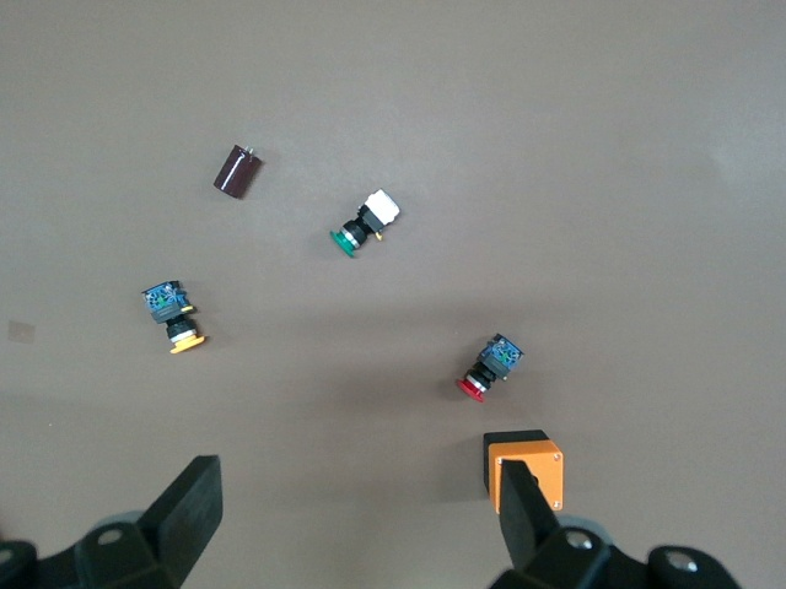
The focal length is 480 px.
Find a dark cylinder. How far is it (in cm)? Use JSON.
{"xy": [238, 171], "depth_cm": 51.2}
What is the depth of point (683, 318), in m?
0.576
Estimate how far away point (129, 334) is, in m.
0.556
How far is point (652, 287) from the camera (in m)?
0.570
